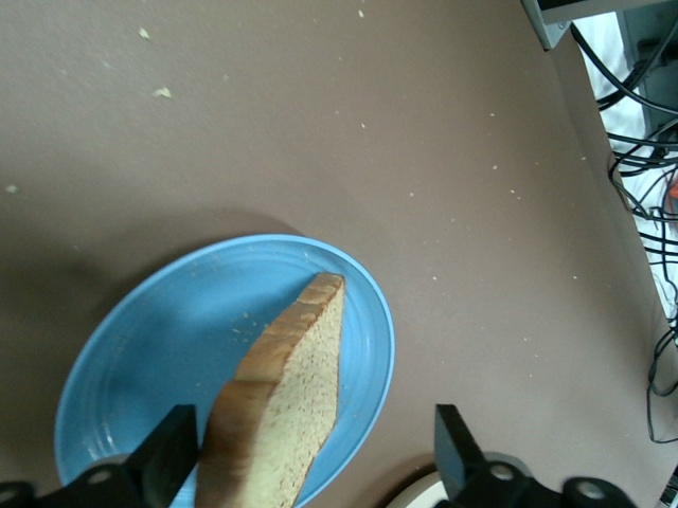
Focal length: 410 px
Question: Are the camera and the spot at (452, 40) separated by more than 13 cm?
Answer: yes

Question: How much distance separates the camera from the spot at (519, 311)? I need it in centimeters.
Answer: Depth: 42.0 cm.

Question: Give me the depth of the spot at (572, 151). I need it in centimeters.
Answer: Its depth is about 39.5 cm.

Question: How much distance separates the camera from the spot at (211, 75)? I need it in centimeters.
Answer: Its depth is about 20.3 cm.

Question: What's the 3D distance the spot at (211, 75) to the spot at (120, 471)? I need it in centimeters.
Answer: About 17.6 cm apart.

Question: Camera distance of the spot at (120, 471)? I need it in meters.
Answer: Looks like 0.107 m.

